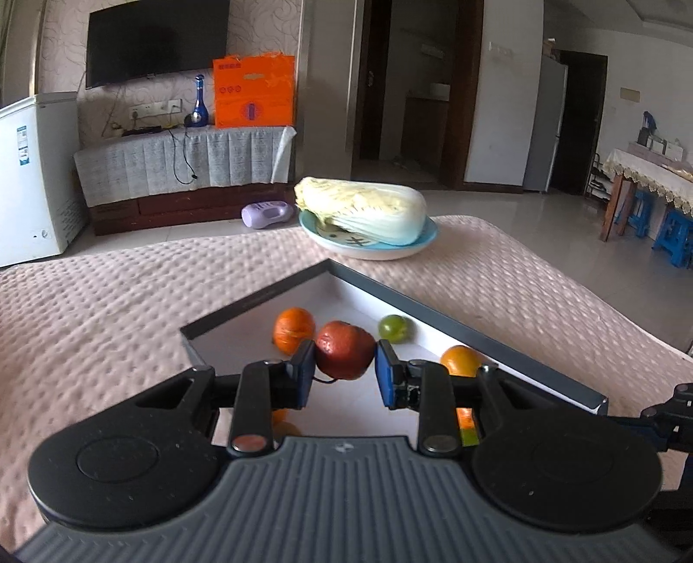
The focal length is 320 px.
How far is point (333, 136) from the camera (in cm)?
201.9
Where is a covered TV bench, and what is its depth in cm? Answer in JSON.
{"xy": [186, 160], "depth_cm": 143.6}
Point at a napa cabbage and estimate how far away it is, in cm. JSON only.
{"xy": [364, 208], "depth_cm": 43.7}
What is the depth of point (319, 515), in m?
0.043
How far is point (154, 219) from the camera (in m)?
1.528
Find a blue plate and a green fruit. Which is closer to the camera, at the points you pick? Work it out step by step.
Blue plate: pixel (416, 245), depth ≈ 42.4 cm
Green fruit: pixel (394, 328), depth ≈ 28.2 cm
Depths: 28.2 < 42.4
Closer: green fruit
